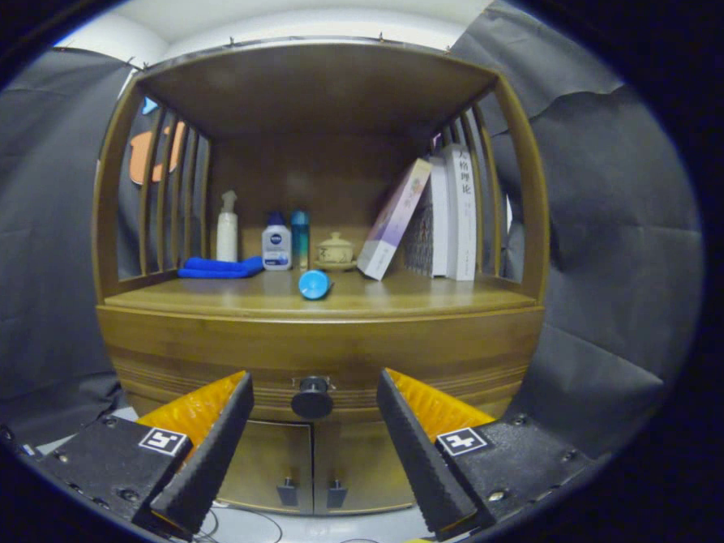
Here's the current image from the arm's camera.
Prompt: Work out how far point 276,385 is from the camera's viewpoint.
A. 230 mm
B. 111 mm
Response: A

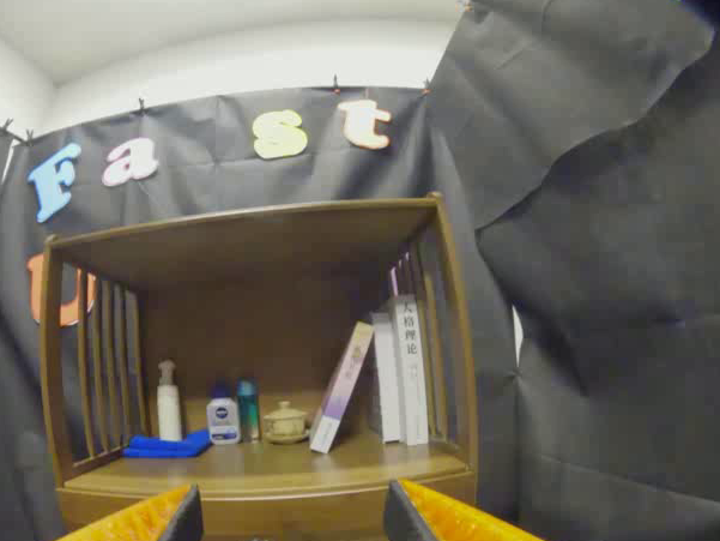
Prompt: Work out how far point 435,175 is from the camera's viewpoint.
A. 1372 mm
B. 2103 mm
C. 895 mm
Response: A

